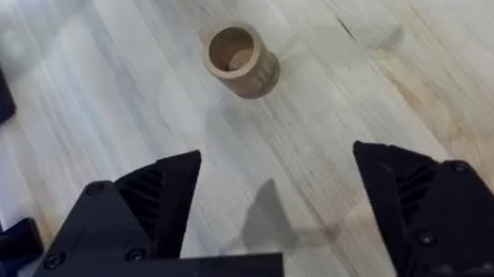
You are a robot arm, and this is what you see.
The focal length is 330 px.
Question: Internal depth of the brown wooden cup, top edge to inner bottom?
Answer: around 1.8 inches

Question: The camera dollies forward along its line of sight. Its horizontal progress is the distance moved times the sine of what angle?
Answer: around 19 deg

